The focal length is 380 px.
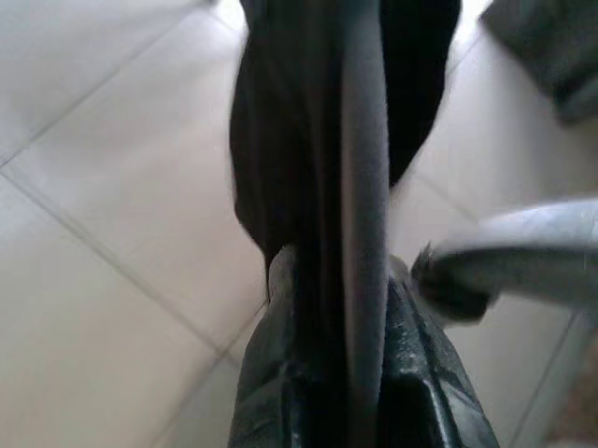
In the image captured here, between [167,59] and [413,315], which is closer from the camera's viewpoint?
[413,315]

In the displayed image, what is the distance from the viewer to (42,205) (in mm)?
711

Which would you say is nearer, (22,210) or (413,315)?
(413,315)

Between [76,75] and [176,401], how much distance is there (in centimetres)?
69.2

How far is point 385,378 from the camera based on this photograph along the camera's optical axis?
60 mm

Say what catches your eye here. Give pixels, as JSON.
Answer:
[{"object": "hanger", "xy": [364, 187]}]

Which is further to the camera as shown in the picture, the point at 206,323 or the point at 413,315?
the point at 206,323

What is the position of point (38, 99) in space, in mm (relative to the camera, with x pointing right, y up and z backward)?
(-536, 258, -776)

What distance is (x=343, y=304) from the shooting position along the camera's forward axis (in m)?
0.064

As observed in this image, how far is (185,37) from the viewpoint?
2.747 feet

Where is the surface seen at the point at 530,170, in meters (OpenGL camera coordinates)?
(0.571, 0.133, -0.917)

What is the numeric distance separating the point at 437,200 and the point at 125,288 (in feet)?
2.259

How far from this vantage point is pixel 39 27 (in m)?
0.808

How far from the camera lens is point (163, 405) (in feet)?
2.168

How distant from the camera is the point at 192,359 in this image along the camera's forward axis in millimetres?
683

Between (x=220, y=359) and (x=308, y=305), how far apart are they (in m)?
0.680

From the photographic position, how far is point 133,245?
0.718 m

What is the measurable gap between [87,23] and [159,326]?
670 millimetres
